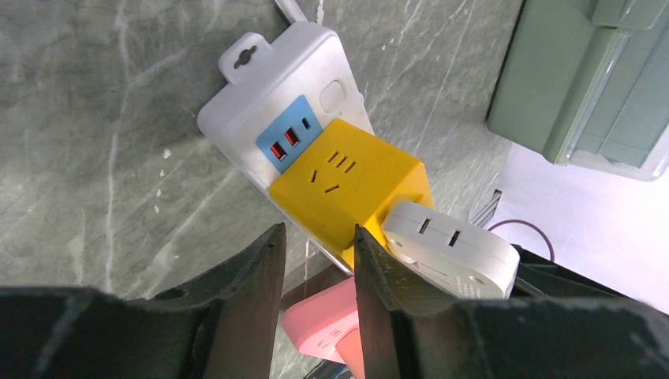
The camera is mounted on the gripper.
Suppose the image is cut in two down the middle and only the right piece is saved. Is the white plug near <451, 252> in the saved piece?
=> yes
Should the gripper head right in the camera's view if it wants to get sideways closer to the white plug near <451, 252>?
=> yes
